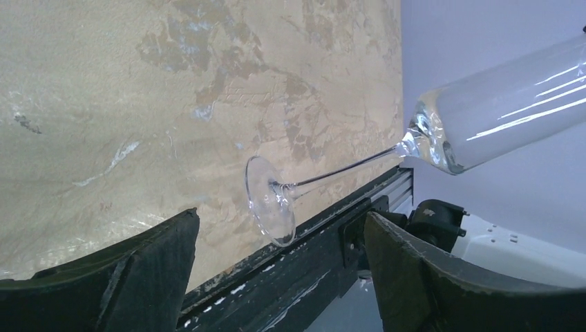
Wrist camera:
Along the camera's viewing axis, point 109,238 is 189 mm out.
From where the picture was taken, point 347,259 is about 468 mm away.
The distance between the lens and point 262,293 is 315 mm.
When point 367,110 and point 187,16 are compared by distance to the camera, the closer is point 187,16.
